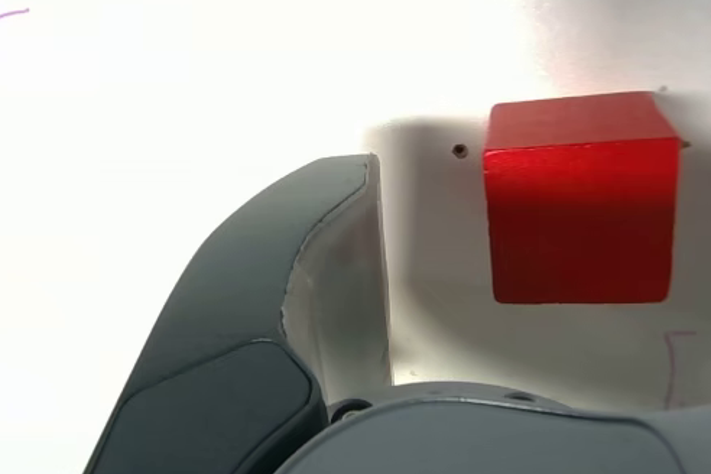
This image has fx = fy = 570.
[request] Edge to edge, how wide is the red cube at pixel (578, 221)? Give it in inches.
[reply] 1.6 in.
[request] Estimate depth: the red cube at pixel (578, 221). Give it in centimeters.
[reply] 12.6 cm.
